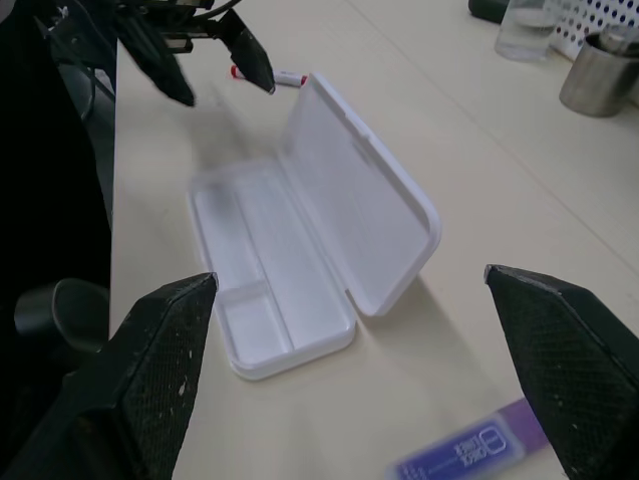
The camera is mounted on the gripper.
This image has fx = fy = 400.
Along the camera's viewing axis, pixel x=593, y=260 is 32.4 centimeters out.
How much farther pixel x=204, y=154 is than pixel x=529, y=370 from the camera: 30.2 centimeters.
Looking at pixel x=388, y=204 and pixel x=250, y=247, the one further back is pixel x=250, y=247.
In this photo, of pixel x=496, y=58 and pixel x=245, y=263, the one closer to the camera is pixel x=245, y=263.
